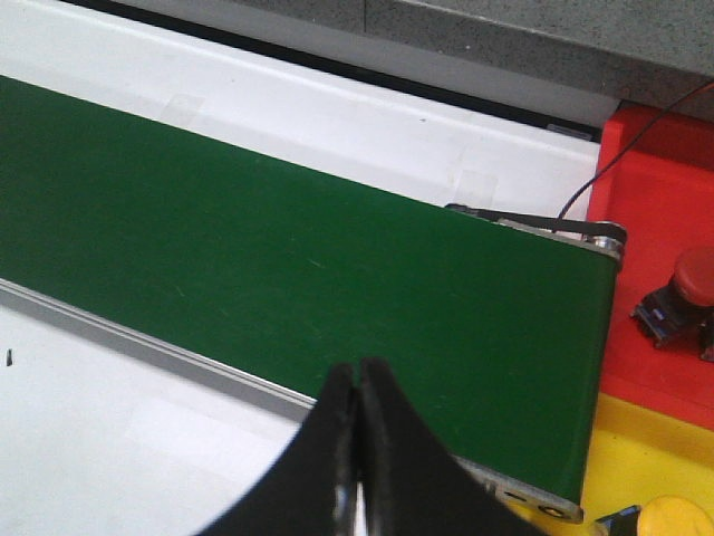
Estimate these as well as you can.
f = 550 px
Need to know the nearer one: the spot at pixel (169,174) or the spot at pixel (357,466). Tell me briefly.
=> The spot at pixel (357,466) is closer.
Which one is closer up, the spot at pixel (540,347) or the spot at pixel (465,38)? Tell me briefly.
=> The spot at pixel (540,347), I think.
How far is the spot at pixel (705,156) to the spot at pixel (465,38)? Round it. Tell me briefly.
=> I get 8 in.
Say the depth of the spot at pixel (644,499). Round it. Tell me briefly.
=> The depth is 13 in.
